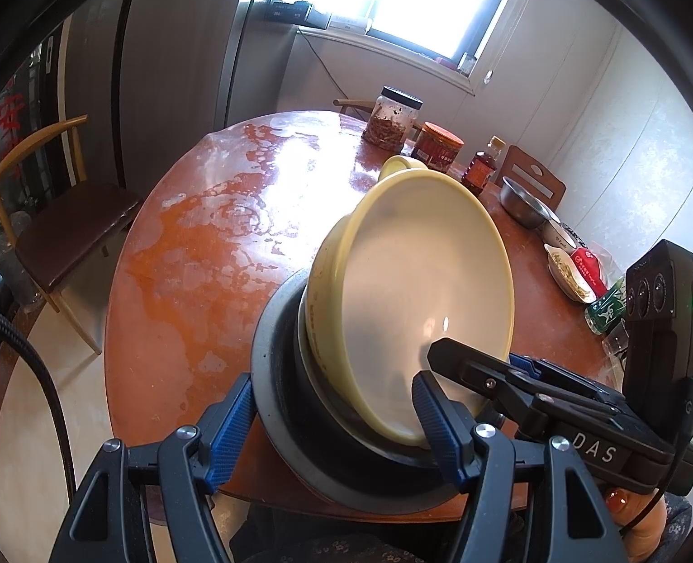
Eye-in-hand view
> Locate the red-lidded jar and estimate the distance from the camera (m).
(438, 147), 0.539 m
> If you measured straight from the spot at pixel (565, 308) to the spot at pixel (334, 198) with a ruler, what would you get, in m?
0.475 m
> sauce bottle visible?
yes
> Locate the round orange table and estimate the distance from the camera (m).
(196, 276), 0.211 m
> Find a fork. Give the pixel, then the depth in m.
fork not visible
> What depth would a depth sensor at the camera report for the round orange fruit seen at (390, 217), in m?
no round orange fruit in view
